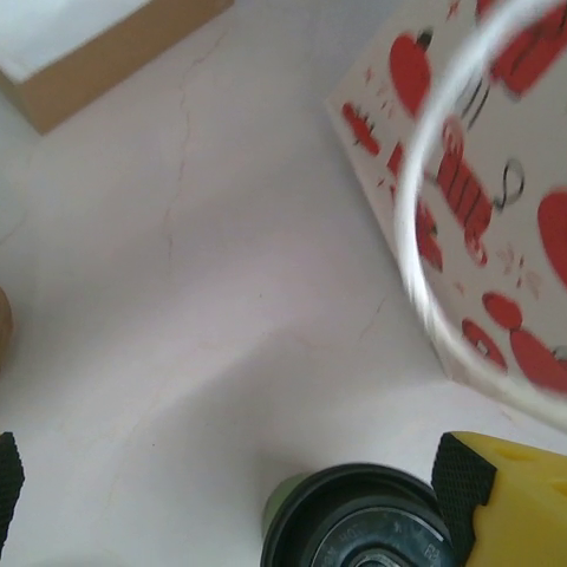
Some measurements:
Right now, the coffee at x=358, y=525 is 11.4 centimeters from the gripper tips.
